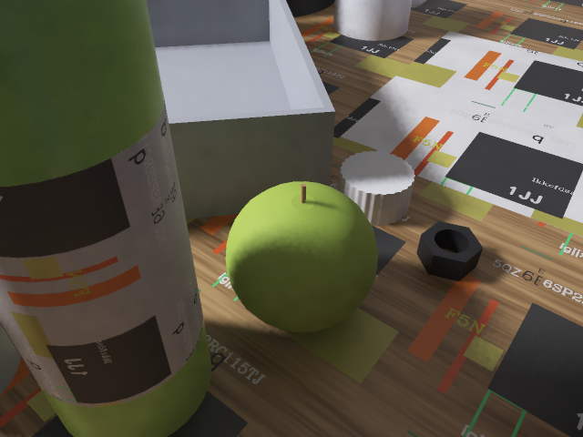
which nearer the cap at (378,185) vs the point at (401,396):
point at (401,396)
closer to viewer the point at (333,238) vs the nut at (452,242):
point at (333,238)
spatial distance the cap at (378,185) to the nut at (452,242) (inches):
2
